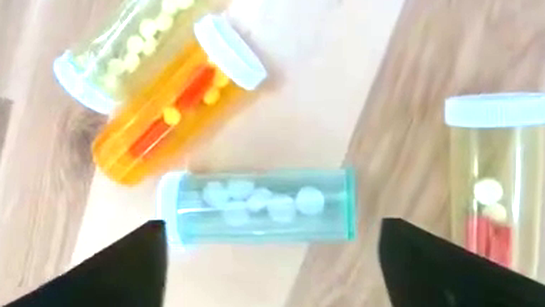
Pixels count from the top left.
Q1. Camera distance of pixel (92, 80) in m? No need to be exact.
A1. 0.15 meters

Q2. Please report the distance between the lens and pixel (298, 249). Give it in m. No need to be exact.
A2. 0.17 meters

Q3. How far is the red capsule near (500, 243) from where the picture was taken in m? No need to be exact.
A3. 0.15 meters

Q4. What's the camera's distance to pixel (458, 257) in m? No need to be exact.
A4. 0.08 meters

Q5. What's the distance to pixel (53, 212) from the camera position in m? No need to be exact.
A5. 0.18 meters

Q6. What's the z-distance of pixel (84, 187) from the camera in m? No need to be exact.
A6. 0.18 meters

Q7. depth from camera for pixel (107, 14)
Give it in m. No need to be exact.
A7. 0.17 meters

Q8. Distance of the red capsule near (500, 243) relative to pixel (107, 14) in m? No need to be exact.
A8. 0.16 meters

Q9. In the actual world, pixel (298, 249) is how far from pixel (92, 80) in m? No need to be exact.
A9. 0.09 meters

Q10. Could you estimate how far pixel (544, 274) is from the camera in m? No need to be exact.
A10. 0.15 meters

